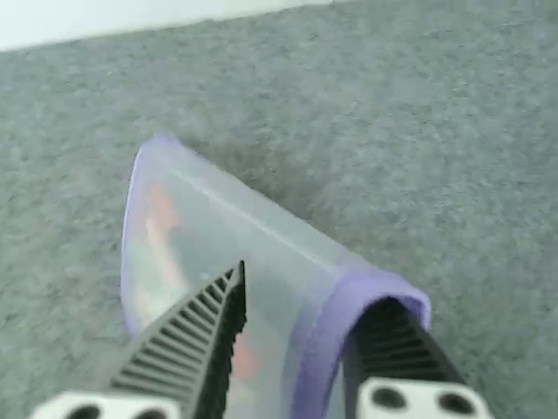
The spot at (64, 121) is how far from the camera (mm)?
About 326 millimeters

Between the spot at (153, 98) and the spot at (69, 237), what's closest to the camera?
The spot at (69, 237)

distance camera the spot at (546, 212)
Measure in mm.
About 386 millimeters

At what distance from the camera does the spot at (500, 112) appear (mm)?
About 423 millimeters

Now find how far the spot at (493, 197) is from the spot at (64, 121). Measure in mm.
About 392 millimeters

Find the real distance, not the image one, between the spot at (450, 133) and the spot at (500, 112). Measure in mm.
About 73 millimeters

